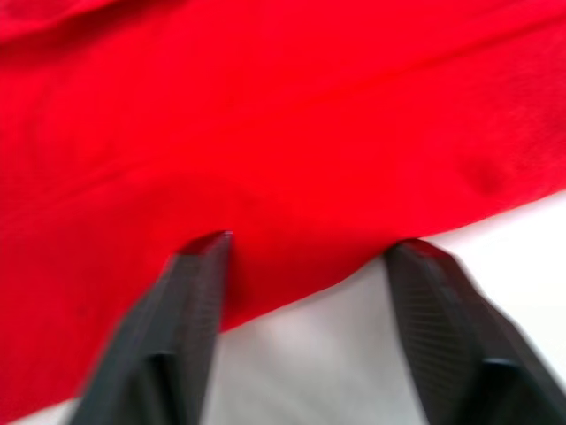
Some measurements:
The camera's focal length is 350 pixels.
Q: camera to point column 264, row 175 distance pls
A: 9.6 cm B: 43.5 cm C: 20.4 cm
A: A: 9.6 cm
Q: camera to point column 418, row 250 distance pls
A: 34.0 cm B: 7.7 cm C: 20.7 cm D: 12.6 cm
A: B: 7.7 cm
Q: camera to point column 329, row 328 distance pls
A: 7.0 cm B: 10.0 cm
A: B: 10.0 cm
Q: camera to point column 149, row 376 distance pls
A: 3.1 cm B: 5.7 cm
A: B: 5.7 cm
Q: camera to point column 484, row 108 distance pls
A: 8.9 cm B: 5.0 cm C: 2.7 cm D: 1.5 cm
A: A: 8.9 cm
